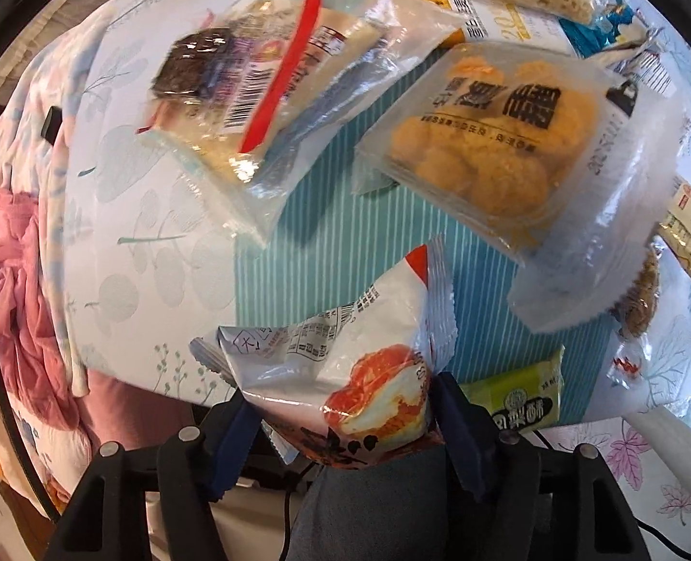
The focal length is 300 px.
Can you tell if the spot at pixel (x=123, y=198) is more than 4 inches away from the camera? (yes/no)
yes
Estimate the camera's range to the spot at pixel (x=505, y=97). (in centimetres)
7.3 centimetres
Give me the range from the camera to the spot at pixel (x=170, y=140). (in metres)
0.127 metres
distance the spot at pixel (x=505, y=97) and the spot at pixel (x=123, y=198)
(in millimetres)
222 millimetres
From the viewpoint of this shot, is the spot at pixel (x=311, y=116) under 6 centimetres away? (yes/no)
no
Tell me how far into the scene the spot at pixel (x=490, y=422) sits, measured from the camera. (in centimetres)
7.4 centimetres
